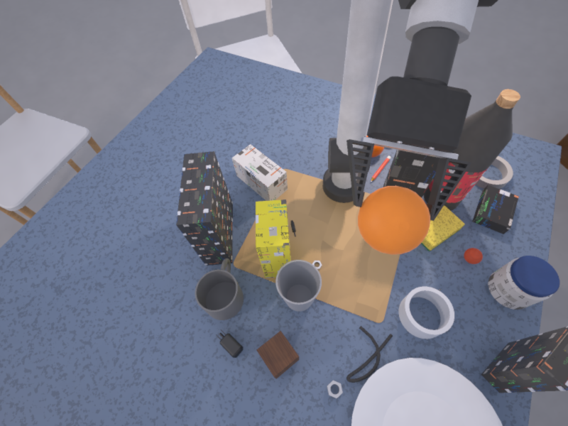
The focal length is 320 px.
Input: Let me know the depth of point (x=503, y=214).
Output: approx. 73.4 centimetres
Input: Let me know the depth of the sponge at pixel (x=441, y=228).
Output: approx. 72.2 centimetres
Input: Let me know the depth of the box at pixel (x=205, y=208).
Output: approx. 58.0 centimetres
